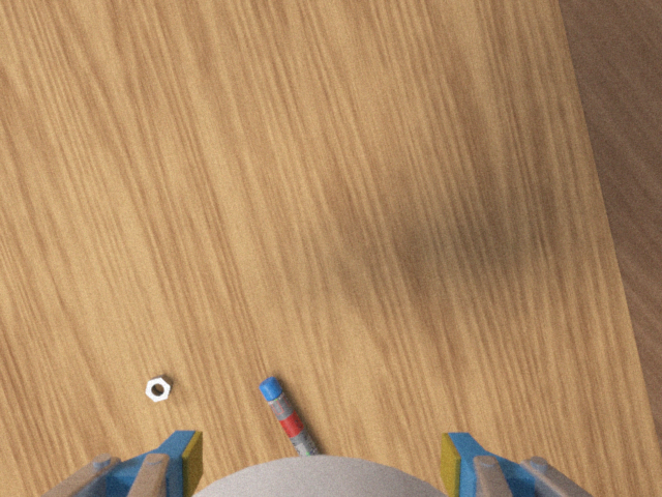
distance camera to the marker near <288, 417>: 9.7 inches
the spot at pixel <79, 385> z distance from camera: 9.9 inches
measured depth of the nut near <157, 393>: 9.8 inches
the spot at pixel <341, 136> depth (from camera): 9.6 inches
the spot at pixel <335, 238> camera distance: 9.8 inches
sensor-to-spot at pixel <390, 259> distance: 9.8 inches
